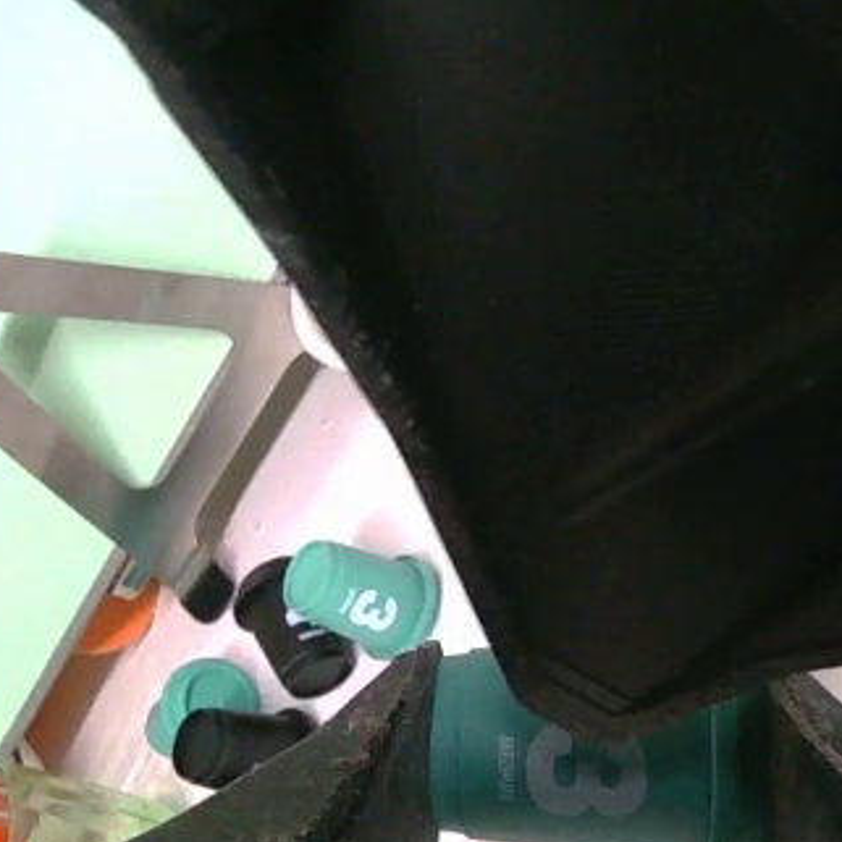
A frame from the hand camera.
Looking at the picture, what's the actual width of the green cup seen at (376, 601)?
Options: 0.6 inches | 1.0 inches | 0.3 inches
1.0 inches
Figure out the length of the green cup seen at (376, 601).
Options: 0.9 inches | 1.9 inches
1.9 inches
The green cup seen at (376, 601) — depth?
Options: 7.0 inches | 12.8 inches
12.8 inches
